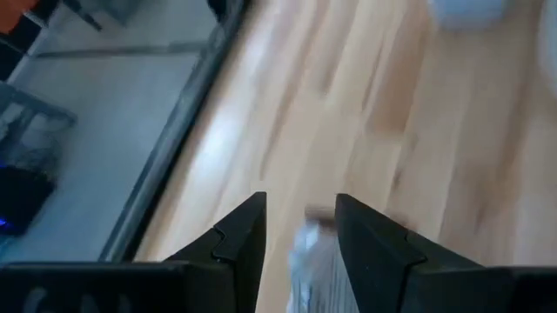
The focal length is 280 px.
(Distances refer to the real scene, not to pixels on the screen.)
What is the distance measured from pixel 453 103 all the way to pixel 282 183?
0.606ft

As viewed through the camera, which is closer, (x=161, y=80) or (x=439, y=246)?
(x=439, y=246)

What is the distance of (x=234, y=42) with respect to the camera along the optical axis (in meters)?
0.46

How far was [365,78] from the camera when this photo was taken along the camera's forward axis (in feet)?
1.04

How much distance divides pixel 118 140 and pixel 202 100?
201.4cm

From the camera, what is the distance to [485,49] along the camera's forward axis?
0.880 ft

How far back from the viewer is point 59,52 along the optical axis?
356.4cm

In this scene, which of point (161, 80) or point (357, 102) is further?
point (161, 80)

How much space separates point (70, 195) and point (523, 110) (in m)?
2.57

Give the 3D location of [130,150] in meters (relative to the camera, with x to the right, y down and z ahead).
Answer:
(-1.068, -0.057, 1.990)

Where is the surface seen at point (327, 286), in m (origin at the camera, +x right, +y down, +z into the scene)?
(0.030, 0.082, 0.179)

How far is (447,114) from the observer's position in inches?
10.19

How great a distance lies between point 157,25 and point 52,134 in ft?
4.64

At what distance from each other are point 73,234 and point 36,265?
7.606ft

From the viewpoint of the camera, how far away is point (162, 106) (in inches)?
80.67

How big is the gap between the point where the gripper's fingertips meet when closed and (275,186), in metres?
0.20

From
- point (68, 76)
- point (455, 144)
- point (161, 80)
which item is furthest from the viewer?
point (68, 76)

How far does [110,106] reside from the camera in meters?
2.39

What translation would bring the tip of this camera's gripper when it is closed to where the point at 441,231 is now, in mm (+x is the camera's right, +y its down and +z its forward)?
(118, 39, 113)

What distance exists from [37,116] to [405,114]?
320.8cm

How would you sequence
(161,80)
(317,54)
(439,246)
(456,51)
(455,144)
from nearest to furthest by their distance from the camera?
(439,246)
(455,144)
(456,51)
(317,54)
(161,80)

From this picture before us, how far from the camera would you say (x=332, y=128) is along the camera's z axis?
1.020ft

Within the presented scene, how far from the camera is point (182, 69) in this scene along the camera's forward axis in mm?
2136

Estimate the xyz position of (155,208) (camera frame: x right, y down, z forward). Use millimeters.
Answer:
(-167, 66, 375)

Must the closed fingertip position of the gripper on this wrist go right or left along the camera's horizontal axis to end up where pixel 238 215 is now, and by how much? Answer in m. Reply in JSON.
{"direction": "left", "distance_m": 0.023}

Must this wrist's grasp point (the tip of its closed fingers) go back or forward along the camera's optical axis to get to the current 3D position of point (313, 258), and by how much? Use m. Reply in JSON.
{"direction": "forward", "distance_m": 0.072}
